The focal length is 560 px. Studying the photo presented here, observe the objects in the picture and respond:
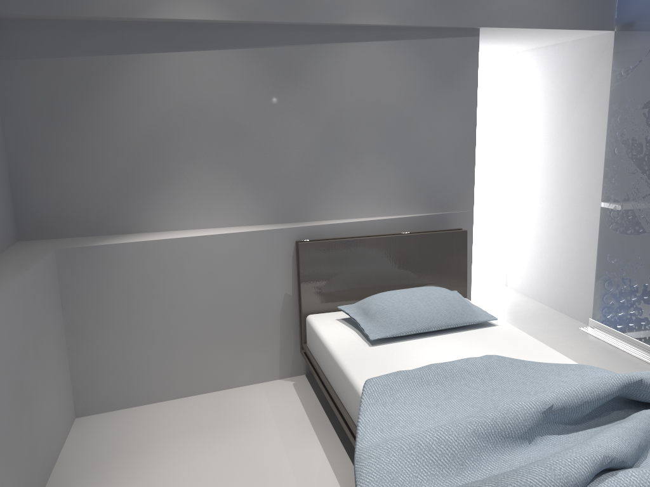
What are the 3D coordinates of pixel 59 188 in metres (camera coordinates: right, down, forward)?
(-1.39, -0.29, 2.94)

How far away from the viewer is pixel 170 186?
308 centimetres

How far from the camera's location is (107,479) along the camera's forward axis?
94.8 inches

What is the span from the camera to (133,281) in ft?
9.50

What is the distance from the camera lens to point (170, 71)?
2.96 meters

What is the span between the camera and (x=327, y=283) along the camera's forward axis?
10.4 ft

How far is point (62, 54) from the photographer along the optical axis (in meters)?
2.82

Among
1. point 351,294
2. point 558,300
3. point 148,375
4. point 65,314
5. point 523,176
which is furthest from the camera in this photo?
point 523,176

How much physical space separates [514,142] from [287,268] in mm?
2584

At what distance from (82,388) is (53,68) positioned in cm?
163

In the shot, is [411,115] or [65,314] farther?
[411,115]

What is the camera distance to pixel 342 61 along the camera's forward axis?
319 centimetres

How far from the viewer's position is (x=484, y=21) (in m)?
3.32

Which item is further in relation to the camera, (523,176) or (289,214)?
(523,176)

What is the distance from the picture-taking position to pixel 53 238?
298 cm

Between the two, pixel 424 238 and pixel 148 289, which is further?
pixel 424 238

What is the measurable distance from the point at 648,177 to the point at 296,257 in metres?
2.18

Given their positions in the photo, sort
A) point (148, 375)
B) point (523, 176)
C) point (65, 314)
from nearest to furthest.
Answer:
point (65, 314), point (148, 375), point (523, 176)

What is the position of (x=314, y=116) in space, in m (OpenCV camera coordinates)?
(-0.06, -0.72, 3.21)

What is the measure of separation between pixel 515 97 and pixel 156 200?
313 cm

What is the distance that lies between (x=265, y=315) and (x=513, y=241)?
2624mm

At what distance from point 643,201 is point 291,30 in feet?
7.71

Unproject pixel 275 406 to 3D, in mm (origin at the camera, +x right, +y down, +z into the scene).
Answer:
(-265, 868, 2988)
